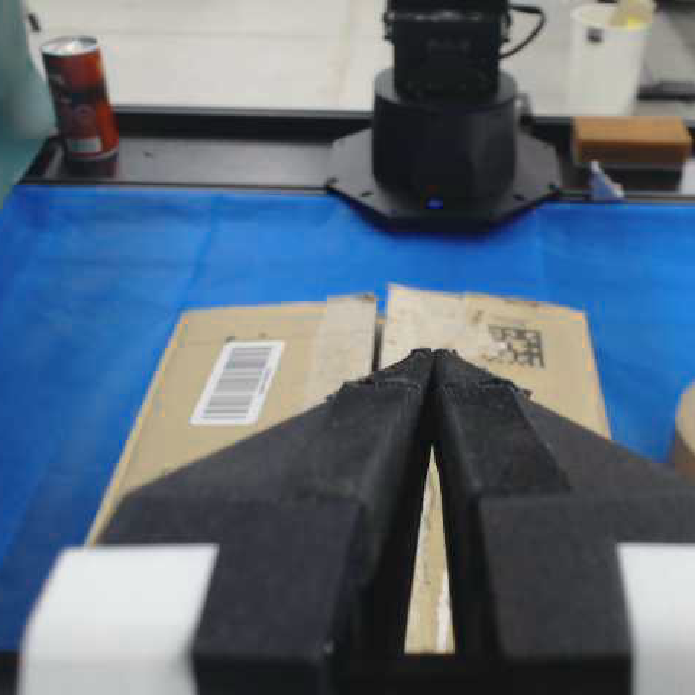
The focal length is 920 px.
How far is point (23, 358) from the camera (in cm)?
60.6
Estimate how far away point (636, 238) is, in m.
0.771
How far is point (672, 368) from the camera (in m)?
0.612
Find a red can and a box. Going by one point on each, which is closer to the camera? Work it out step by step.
Red can: pixel (78, 96), depth ≈ 89.3 cm
Box: pixel (270, 381), depth ≈ 40.7 cm
Compare the depths: 40.7 < 89.3
Answer: box
